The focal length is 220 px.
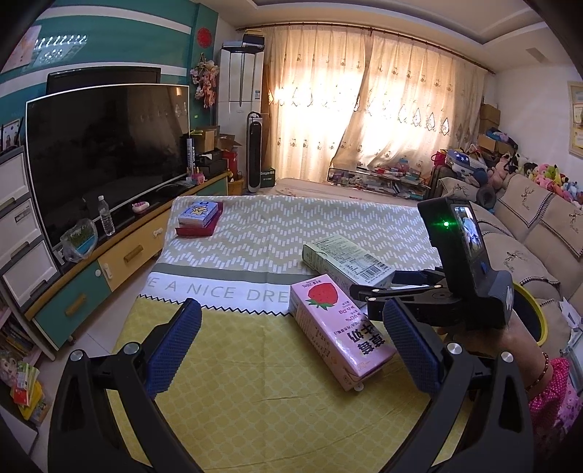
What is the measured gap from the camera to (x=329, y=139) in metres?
2.69

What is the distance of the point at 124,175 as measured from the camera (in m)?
1.23

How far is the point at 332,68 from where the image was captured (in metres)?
2.19

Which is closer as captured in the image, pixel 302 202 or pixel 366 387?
pixel 366 387

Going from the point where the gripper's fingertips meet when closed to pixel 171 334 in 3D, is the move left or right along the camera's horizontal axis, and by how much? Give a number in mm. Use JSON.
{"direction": "left", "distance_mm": 48}

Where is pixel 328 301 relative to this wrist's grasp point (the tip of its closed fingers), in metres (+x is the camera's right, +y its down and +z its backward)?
(0.041, 0.029, -0.093)

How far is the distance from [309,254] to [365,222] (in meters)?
0.21

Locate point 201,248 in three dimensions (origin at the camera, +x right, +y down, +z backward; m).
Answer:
(-0.148, 0.015, -0.357)

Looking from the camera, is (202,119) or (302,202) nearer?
(302,202)

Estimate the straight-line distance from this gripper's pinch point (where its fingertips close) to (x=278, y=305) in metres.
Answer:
0.14

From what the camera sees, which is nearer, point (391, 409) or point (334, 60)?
point (391, 409)

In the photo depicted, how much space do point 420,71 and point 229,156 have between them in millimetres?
2660

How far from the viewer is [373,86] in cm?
218.8

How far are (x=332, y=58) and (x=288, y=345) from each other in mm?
3112

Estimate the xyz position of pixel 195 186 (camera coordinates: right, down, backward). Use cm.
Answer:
(-78.0, -44.7, -171.1)

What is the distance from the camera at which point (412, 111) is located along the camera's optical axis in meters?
2.20

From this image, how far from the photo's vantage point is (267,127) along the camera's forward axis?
268.0 cm

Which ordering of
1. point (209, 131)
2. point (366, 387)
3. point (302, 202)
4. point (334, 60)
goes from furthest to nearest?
point (334, 60)
point (209, 131)
point (302, 202)
point (366, 387)

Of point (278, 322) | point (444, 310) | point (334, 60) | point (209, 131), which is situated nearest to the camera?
point (444, 310)

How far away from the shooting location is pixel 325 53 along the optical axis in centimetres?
208.5

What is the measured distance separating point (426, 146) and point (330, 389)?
3.15 m

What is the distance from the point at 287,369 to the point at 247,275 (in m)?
0.15

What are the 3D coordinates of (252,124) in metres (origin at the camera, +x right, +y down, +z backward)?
(-0.401, -1.264, -2.194)

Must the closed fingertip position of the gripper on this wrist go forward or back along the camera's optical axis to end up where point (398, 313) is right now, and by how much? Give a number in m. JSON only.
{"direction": "back", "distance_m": 0.036}

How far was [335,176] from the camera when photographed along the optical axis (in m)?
2.67

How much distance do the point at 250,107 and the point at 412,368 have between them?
278.9cm

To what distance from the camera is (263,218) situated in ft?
1.50
